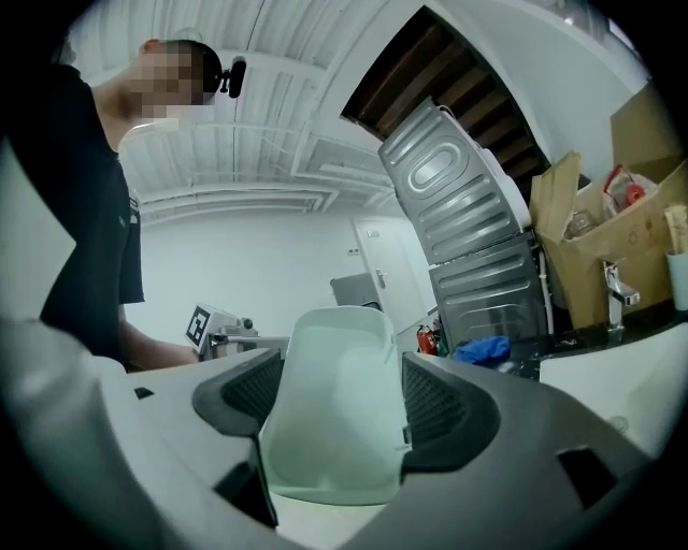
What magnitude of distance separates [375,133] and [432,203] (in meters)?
1.185

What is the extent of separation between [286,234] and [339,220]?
91.6 centimetres

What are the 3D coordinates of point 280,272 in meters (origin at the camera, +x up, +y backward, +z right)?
(0.009, -1.886, -0.764)

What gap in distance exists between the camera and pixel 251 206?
178.2 centimetres

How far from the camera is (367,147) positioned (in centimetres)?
157.5

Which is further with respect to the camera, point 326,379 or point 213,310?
point 213,310

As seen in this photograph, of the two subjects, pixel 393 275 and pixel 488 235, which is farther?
pixel 393 275

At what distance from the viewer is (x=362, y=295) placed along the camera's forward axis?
2127 millimetres

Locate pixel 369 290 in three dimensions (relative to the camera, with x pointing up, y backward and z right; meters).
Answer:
(-0.242, -2.207, 0.358)

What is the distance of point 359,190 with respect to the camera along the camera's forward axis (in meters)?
2.481

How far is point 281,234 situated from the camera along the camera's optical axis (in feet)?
6.662

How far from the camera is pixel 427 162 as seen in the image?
0.692 m

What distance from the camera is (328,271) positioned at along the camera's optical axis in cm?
220.4

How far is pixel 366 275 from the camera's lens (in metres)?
2.276

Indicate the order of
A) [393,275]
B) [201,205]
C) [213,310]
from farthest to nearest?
[393,275]
[201,205]
[213,310]

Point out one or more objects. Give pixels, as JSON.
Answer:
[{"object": "pale green soap dish", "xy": [334, 404]}]

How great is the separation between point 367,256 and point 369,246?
208 mm

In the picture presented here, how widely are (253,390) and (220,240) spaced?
2170mm
